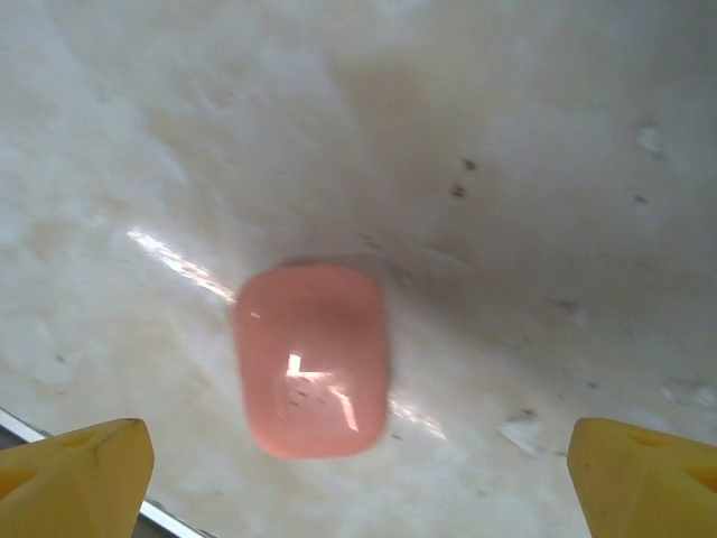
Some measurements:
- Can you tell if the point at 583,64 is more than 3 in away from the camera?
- Yes
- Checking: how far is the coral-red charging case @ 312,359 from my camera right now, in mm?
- Around 135 mm
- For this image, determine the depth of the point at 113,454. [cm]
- Around 8.0 cm
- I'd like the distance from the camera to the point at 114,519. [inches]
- Around 3.2 in
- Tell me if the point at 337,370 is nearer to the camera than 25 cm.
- Yes
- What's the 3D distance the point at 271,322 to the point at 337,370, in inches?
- Around 1.0 in
